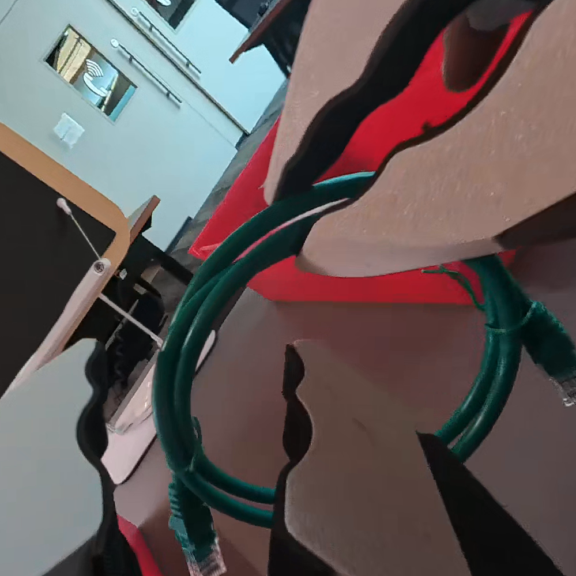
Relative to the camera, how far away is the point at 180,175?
5.046 m

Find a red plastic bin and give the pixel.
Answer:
(249, 214)

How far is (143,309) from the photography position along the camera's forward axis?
2106mm

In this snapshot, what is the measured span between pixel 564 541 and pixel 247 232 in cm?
16.7

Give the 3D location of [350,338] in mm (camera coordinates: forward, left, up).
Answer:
(366, -44, -40)

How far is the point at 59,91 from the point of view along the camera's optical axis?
4.474m

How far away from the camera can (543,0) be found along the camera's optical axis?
0.278 feet

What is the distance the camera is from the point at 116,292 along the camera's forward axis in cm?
175.4

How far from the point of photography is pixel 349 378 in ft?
0.358

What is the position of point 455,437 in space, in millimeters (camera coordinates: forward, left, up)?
(150, -50, -47)

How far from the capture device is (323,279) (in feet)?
1.239

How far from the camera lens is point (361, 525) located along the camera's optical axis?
0.231 ft
